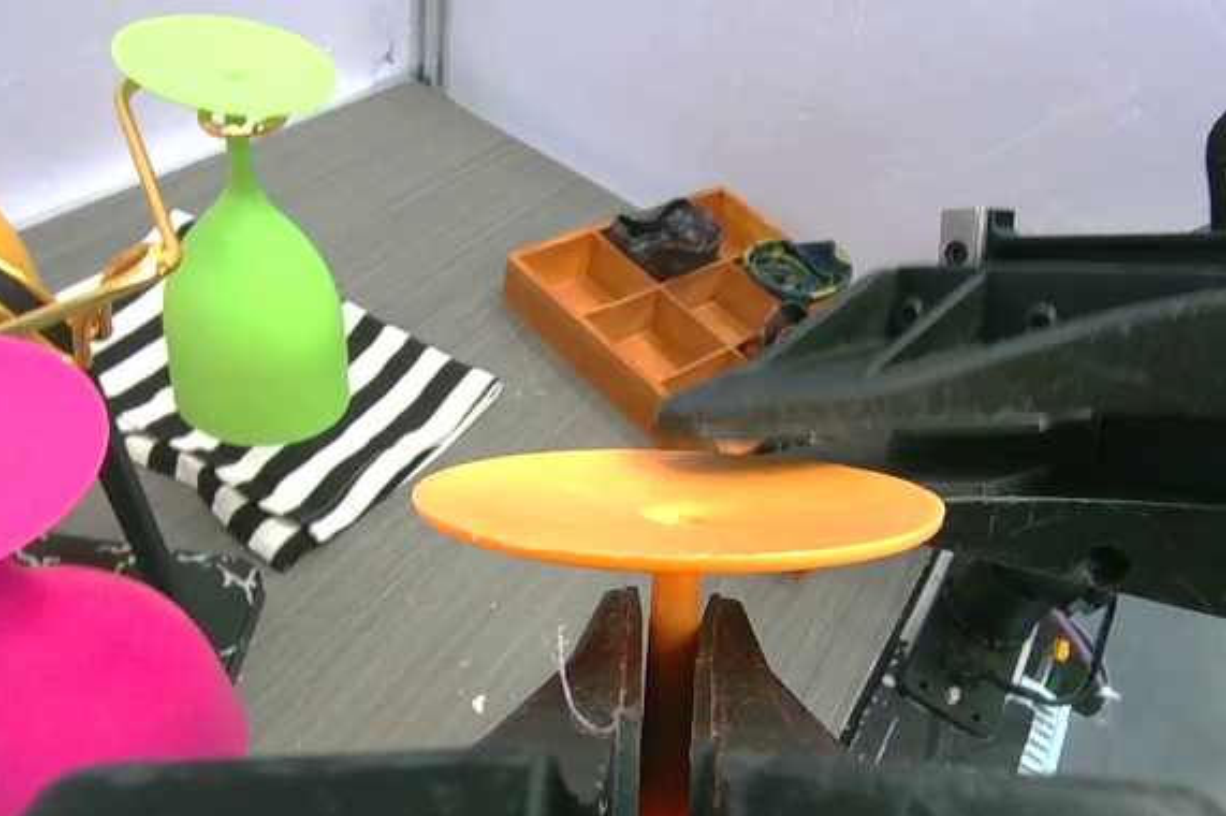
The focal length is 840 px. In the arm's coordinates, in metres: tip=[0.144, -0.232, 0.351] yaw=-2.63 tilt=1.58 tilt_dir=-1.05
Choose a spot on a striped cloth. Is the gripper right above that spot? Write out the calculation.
Striped cloth: pixel (284, 499)
Where the gripper would land: (666, 614)
Offset right in the picture ~ -0.179 m
Offset up in the picture ~ 0.261 m
Picture right, in the arm's axes = (cos(yaw), sin(yaw)) = (cos(-2.63), sin(-2.63)) = (-0.872, -0.490)
Picture up, in the arm's axes = (-sin(yaw), cos(yaw)) = (0.490, -0.872)
Move = offset right * picture right + offset up * picture up = -0.179 * (-0.872, -0.490) + 0.261 * (0.490, -0.872) = (0.284, -0.140) m
Target = tip + move = (0.144, -0.232) + (0.284, -0.140) = (0.428, -0.372) m
Distance to move = sqrt(0.284**2 + (-0.140)**2) = 0.317 m
Lined up (within 0.02 m)? 0.317 >= 0.02, so no
